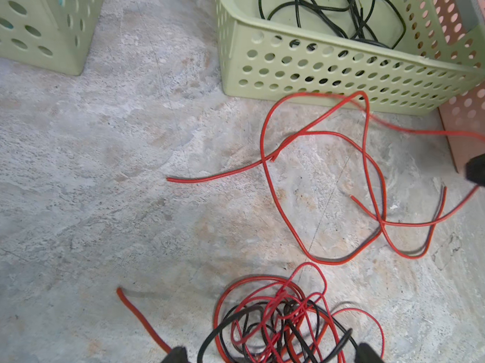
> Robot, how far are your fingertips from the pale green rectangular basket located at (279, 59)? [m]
0.198
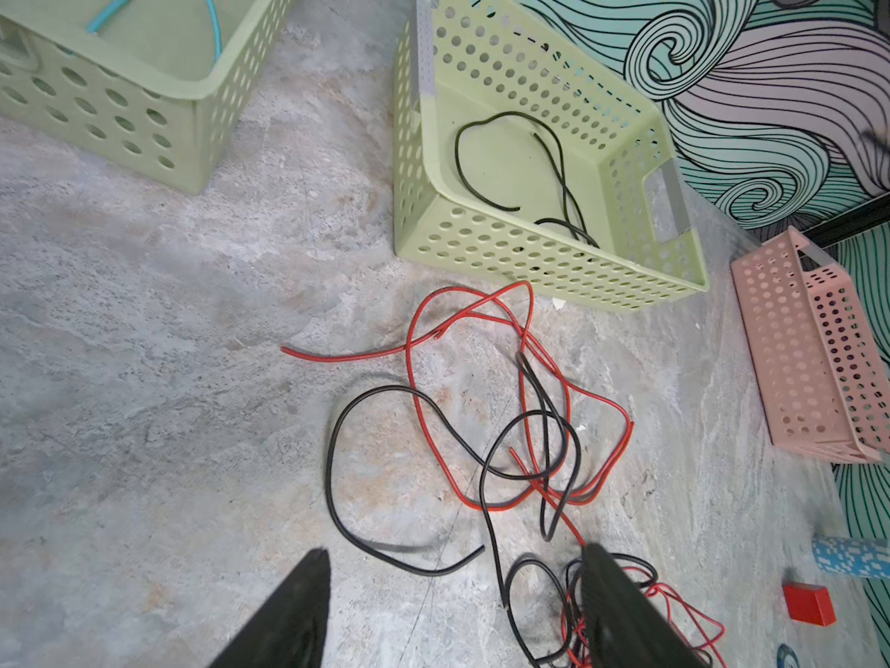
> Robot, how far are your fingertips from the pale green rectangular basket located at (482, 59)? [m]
0.388
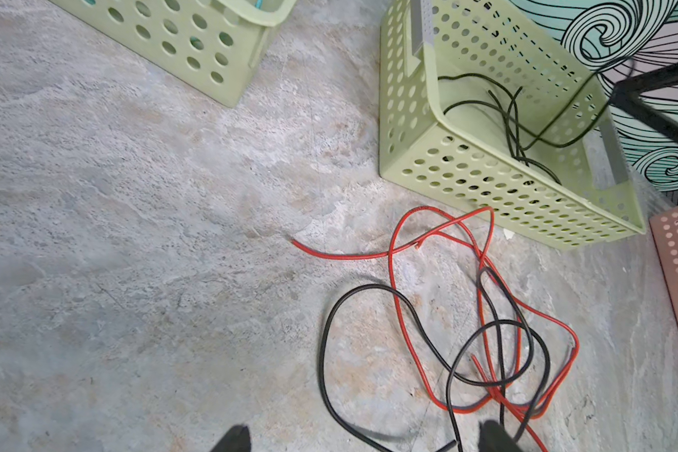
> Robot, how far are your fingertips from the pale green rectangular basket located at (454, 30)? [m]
0.404
